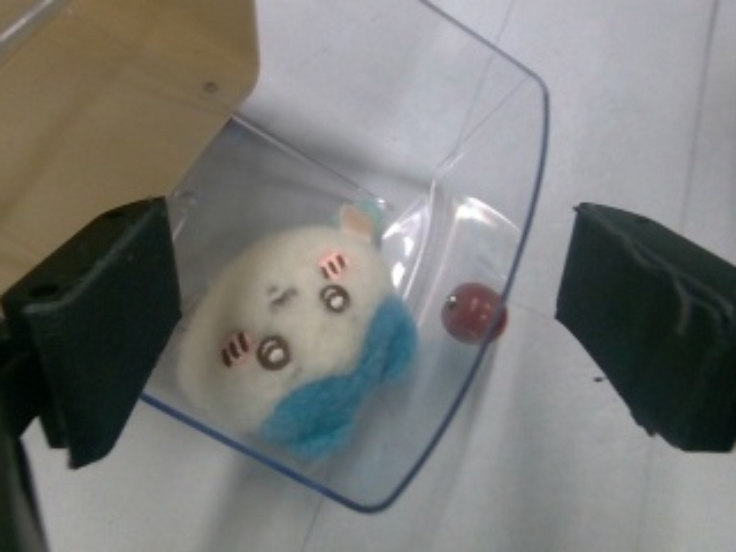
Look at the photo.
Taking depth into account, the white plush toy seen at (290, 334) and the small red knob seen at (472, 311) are 4.9 centimetres apart.
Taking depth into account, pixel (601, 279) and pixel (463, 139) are 12.9 centimetres apart.
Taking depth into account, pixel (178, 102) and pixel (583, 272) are 14.7 centimetres apart.
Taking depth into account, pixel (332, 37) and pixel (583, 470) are 19.6 centimetres apart.
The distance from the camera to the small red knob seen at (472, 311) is 13.7 centimetres.
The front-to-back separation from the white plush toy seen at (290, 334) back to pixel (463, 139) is 8.4 centimetres.
